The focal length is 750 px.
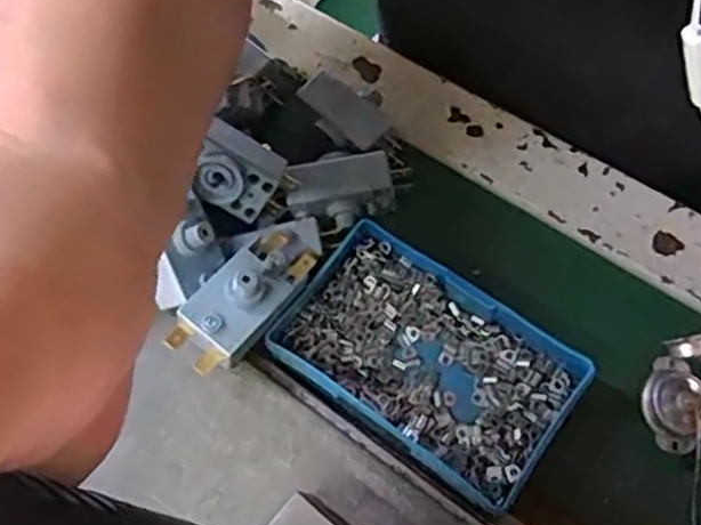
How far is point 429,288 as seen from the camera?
0.320 metres

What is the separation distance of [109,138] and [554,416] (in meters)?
0.210

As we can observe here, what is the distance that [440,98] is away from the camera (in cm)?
36.3

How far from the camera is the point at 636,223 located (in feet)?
1.072

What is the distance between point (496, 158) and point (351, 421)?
5.56 inches

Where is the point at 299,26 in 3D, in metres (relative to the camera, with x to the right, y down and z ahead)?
(-0.027, -0.124, 0.391)

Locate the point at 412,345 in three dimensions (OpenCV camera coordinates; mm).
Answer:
(27, 35, 319)

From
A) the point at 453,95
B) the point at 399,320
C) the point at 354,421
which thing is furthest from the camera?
the point at 453,95

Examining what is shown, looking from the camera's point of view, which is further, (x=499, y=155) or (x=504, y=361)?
(x=499, y=155)

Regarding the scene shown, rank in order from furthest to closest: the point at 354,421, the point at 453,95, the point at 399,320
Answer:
the point at 453,95 → the point at 399,320 → the point at 354,421

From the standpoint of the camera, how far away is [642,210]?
1.077 feet

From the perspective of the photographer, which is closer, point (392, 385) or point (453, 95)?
point (392, 385)

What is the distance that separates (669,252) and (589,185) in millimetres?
46

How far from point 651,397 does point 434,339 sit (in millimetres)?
88

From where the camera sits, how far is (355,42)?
0.383 metres

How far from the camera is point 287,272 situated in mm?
309

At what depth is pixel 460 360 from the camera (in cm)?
31.5

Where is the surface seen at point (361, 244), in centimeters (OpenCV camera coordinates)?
(0.5, -0.8, 32.6)

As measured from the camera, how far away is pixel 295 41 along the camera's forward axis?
1.274ft

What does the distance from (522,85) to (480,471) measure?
0.181 meters

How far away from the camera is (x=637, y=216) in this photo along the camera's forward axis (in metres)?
0.328

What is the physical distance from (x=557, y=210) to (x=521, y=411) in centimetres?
9.4
